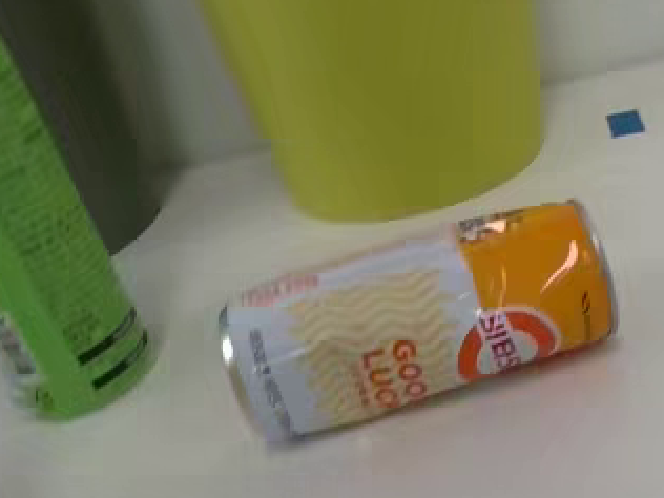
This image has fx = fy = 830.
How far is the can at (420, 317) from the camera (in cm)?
27.6
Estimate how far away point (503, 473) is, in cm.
26.3
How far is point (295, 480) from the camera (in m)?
0.284
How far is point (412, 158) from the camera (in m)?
0.421
